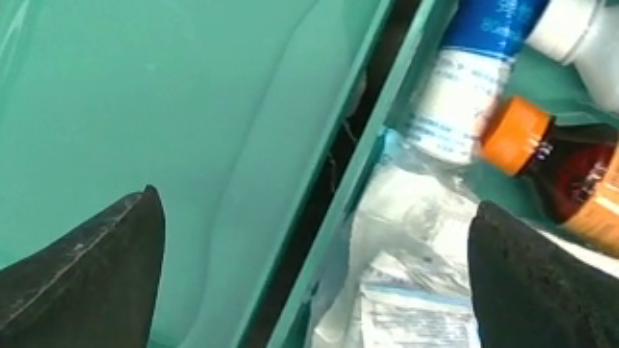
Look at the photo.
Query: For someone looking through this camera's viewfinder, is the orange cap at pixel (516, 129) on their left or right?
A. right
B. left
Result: A.
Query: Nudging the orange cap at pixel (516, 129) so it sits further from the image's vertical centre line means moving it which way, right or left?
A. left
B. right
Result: B.
